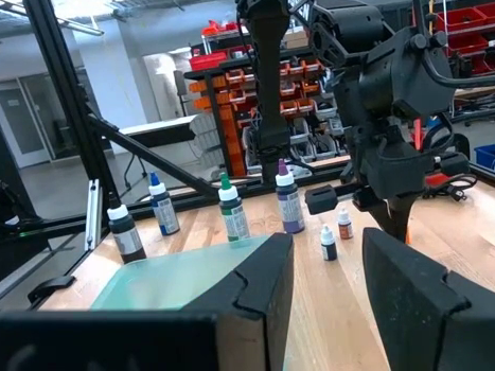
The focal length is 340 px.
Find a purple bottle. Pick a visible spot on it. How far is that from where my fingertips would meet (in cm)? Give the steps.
Where the fingertips would meet: pixel (329, 240), depth ≈ 10.9 cm
Purple bottle: pixel (287, 189), depth ≈ 53.5 cm
Forward = object depth - fingertip depth = 53.5 - 10.9 = 42.6 cm
Right of the fingertips ≈ -2.3 cm
Down from the fingertips ≈ -0.7 cm
Distance = sqrt(forward^2 + right^2 + down^2) = sqrt(42.6^2 + (-2.3)^2 + (-0.7)^2) = 42.7 cm
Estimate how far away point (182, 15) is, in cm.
439.2
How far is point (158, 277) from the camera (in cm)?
42.0
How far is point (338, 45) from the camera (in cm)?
33.2
